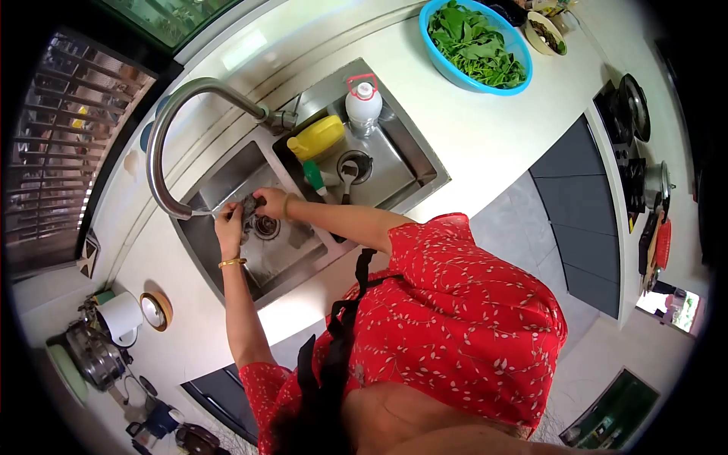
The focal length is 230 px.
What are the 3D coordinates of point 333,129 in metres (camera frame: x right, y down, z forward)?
(-0.070, -0.205, 0.542)

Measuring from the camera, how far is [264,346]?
1.086 feet

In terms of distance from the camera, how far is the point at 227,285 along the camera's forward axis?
1.165 feet

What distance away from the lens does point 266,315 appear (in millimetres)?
574

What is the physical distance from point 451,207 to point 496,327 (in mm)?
477

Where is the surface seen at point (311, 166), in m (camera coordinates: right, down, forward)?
(-0.116, -0.109, 0.521)

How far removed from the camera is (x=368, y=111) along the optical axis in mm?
511

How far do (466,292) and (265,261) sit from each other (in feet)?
2.482

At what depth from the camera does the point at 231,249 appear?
1.255ft

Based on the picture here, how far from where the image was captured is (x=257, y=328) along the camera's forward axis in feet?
1.115

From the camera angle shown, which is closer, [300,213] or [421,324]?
[421,324]

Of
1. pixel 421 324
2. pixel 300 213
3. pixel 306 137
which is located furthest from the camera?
pixel 306 137

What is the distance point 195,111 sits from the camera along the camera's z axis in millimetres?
412

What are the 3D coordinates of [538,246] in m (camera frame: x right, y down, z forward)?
(1.311, 0.242, 1.362)

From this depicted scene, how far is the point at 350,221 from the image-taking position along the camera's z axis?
36.4 cm

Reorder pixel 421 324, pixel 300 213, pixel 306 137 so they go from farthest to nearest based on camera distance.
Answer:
pixel 306 137
pixel 300 213
pixel 421 324

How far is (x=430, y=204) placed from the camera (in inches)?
22.30

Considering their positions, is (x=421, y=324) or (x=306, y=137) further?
(x=306, y=137)

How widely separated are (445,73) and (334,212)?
1.503ft

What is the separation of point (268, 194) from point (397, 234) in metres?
0.291

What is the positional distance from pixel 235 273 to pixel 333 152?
0.499 meters

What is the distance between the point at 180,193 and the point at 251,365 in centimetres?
53.9
